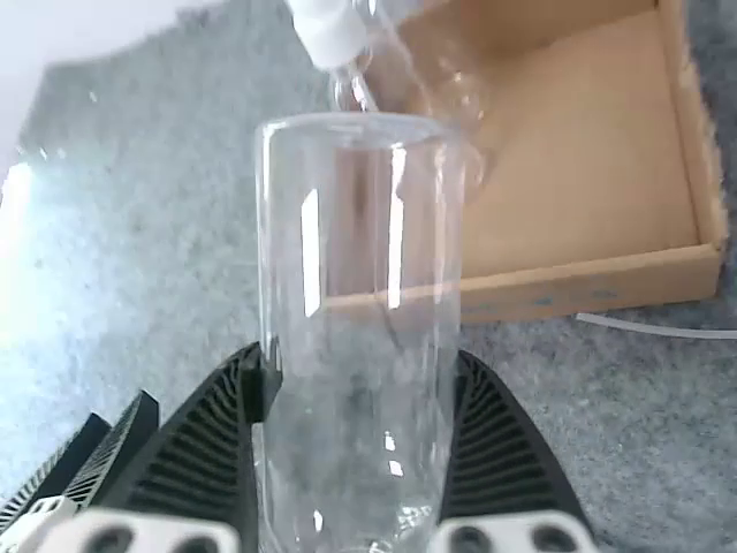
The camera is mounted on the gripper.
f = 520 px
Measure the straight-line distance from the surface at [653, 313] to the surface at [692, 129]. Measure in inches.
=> around 3.0 inches
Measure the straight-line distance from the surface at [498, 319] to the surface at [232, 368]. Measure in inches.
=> around 6.3 inches
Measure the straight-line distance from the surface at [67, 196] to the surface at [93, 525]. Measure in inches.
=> around 24.5 inches
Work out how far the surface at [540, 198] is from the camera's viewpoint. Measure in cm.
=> around 26.0 centimetres
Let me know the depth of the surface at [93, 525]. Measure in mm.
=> around 73 millimetres
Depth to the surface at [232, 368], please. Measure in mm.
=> around 118 millimetres
